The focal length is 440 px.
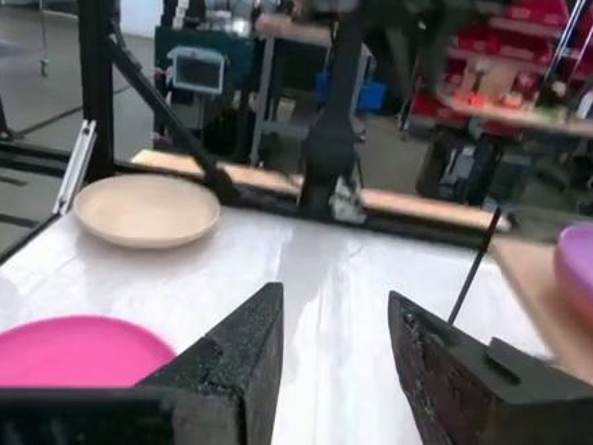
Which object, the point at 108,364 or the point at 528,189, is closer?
the point at 108,364

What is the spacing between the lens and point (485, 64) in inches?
108.76

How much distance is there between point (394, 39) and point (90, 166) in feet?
1.666

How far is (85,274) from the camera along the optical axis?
48.9 centimetres

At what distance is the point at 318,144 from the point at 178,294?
0.302m

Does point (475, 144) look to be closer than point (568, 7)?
Yes

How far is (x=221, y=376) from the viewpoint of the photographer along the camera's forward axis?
0.062 m

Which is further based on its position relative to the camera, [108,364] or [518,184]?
[518,184]

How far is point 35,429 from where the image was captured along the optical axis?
36 mm

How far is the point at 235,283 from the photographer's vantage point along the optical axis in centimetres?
52.5

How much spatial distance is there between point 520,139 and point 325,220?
2.637m

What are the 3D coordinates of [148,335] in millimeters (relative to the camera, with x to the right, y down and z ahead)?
(-134, 102, 393)

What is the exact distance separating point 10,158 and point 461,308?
729 millimetres

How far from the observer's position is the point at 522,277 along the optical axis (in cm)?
37.0

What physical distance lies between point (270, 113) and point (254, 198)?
7.105ft

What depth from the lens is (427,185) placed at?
2807 mm

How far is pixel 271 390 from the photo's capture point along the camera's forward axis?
8.4 cm

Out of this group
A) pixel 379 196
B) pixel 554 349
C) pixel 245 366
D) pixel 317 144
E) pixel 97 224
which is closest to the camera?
pixel 245 366

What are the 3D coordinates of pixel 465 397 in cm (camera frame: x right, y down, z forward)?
(2.6, 2.7, 6.7)

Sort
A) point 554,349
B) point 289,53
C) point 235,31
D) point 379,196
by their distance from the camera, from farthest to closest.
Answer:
1. point 289,53
2. point 235,31
3. point 379,196
4. point 554,349

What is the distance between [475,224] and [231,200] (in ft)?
1.375

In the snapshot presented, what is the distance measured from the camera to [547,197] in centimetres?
317.9

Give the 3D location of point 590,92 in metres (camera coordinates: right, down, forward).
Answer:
(1.952, -0.864, 2.919)
